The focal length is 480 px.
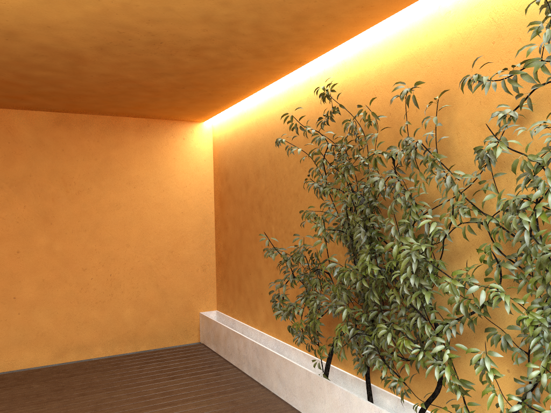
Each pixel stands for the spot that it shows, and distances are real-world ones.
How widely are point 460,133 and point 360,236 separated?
0.88 metres

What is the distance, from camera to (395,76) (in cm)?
333

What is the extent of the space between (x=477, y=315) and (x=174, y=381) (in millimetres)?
3317

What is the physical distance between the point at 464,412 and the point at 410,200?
1.21m

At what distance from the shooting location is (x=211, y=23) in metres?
3.22

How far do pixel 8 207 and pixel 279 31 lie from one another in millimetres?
3933

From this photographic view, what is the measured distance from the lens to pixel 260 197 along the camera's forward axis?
209 inches

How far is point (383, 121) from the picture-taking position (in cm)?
344

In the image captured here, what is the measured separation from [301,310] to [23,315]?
3.64 m

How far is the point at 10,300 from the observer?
17.9 ft

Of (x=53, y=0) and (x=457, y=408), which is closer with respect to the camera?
(x=457, y=408)

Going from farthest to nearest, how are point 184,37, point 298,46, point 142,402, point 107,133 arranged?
point 107,133 → point 142,402 → point 298,46 → point 184,37

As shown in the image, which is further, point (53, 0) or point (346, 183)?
point (346, 183)

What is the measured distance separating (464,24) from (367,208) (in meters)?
1.23

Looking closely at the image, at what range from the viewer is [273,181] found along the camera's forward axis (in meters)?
5.01

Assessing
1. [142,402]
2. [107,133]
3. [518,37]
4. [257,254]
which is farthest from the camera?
[107,133]

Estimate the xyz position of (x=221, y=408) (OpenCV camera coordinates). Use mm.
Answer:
(-473, 1773, 4177)

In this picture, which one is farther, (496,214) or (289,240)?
(289,240)

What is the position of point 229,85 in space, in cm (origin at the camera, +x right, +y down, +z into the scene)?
(-46, -121, 477)

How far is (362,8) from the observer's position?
3.05 m

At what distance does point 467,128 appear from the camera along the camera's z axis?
279 centimetres

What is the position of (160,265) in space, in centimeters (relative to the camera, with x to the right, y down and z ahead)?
(-151, 78, 625)

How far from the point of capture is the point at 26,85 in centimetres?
455
